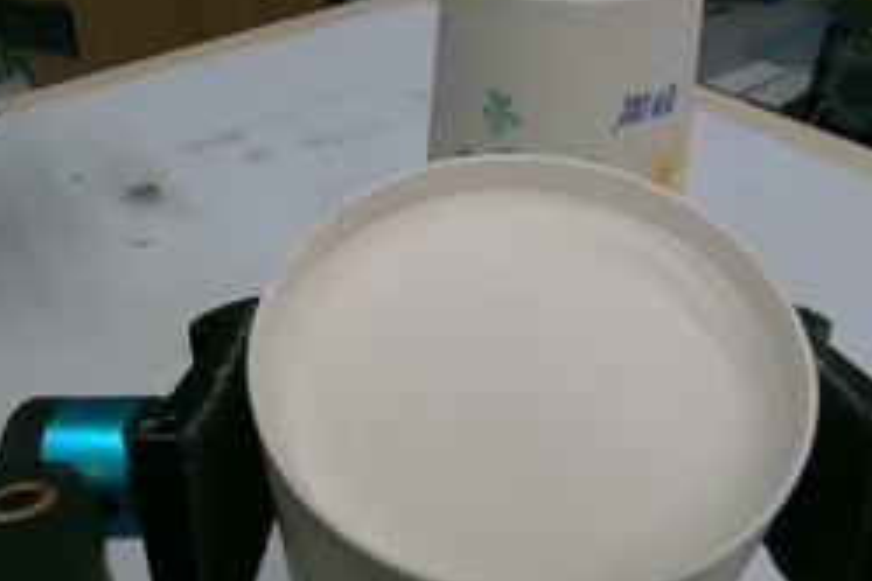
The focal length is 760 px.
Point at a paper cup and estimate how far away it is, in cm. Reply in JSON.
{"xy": [537, 386], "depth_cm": 8.7}
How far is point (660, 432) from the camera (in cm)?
8.4
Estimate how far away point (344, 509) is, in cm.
7.8
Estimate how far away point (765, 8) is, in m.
2.57
